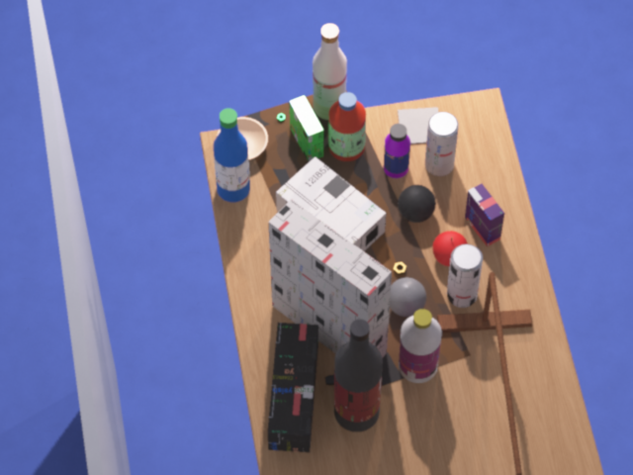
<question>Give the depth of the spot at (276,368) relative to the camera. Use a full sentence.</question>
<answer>The photo places the spot at (276,368) at a depth of 3.25m.</answer>
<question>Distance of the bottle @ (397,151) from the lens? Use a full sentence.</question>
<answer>The depth of the bottle @ (397,151) is 3.44m.</answer>
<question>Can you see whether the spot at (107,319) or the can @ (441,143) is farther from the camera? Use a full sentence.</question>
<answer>Of the spot at (107,319) and the can @ (441,143), the one with the larger depth is the spot at (107,319).</answer>
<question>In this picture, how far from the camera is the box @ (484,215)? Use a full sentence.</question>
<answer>Measured from the camera, the box @ (484,215) is 3.38m away.</answer>
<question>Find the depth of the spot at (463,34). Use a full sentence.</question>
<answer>The estimated depth of the spot at (463,34) from the camera is 4.79m.</answer>
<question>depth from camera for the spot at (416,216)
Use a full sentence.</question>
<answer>The distance between the camera and the spot at (416,216) comes out to 3.42m.</answer>
